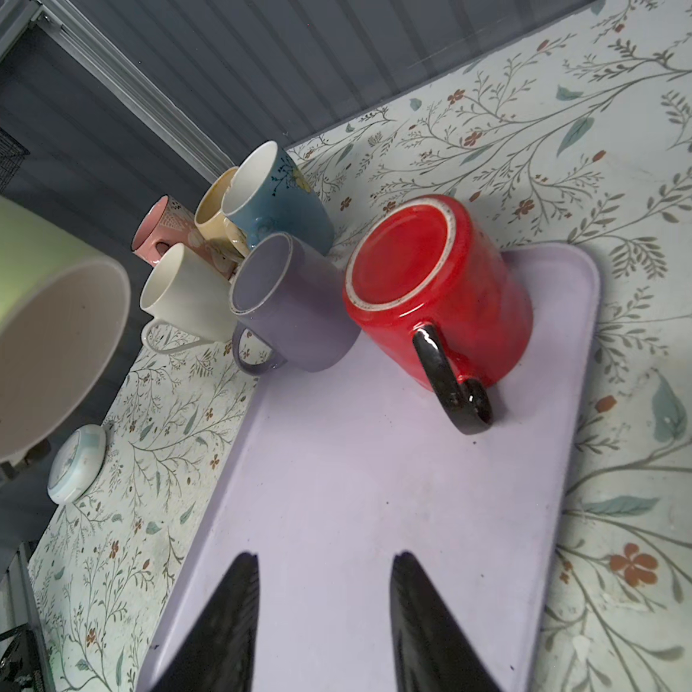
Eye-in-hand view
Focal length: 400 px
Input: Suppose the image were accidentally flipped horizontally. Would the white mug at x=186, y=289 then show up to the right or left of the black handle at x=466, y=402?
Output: right
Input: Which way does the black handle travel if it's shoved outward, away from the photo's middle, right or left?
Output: right
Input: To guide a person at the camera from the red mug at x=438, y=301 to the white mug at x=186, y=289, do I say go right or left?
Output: left
